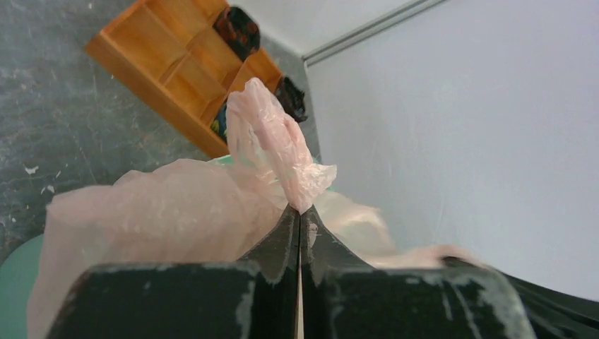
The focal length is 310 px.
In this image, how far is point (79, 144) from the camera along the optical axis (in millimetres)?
351

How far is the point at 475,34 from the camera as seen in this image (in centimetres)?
66.2

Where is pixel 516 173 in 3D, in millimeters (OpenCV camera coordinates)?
(423, 6, 605)

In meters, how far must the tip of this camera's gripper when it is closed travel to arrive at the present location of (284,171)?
0.03

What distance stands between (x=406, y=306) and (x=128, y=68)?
446 millimetres

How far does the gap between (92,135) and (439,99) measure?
0.67 meters

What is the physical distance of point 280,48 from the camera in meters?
0.77

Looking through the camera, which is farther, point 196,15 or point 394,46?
point 394,46

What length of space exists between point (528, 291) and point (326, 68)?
76.0 centimetres

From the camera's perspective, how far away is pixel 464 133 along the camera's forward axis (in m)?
0.66

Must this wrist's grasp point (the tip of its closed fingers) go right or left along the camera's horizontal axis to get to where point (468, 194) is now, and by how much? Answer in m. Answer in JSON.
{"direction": "right", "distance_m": 0.354}

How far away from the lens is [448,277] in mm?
33

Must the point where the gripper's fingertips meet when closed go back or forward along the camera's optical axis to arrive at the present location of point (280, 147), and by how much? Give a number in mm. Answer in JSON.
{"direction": "back", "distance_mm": 18}

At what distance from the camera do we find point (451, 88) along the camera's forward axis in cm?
68.2

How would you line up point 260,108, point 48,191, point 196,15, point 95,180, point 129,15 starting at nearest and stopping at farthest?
point 260,108
point 48,191
point 95,180
point 129,15
point 196,15

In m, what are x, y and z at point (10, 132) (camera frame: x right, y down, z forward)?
(-0.295, -0.038, 0.304)

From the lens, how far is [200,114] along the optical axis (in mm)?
498

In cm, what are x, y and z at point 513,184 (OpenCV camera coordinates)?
(41.9, 2.9, 60.7)

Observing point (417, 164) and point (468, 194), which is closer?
point (468, 194)

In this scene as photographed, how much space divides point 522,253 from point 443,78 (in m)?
0.40

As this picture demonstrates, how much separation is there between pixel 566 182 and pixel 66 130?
2.596 ft

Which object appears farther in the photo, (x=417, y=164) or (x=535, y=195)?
(x=417, y=164)

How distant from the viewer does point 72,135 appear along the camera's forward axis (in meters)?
0.35

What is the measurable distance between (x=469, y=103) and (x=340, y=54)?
1.195ft

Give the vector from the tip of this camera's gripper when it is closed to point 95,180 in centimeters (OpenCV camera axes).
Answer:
(-24.4, -0.7, 20.8)

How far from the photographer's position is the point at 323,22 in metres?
0.75

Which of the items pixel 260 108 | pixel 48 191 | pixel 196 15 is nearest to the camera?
pixel 260 108
